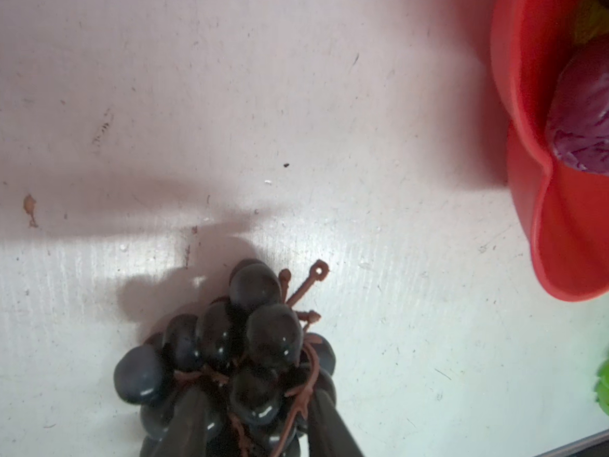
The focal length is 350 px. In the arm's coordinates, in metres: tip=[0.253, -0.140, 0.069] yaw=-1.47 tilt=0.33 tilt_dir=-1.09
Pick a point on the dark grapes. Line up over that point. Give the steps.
Dark grapes: at (257, 331)
Where the gripper would land: (237, 372)
Offset right in the picture ≈ 0.006 m
Offset up in the picture ≈ 0.013 m
Picture right, in the arm's axes = (cos(yaw), sin(yaw)) = (cos(-1.47), sin(-1.47)) = (0.101, -0.995)
Picture up, in the arm's axes = (-sin(yaw), cos(yaw)) = (0.995, 0.101)
Move = offset right * picture right + offset up * picture up = 0.006 * (0.101, -0.995) + 0.013 * (0.995, 0.101) = (0.014, -0.005) m
Target = tip + move = (0.253, -0.140) + (0.014, -0.005) = (0.267, -0.145) m
Distance to move = sqrt(0.014^2 + (-0.005)^2) = 0.015 m
Lined up to begin with (within 0.02 m)? 0.015 < 0.02, so yes
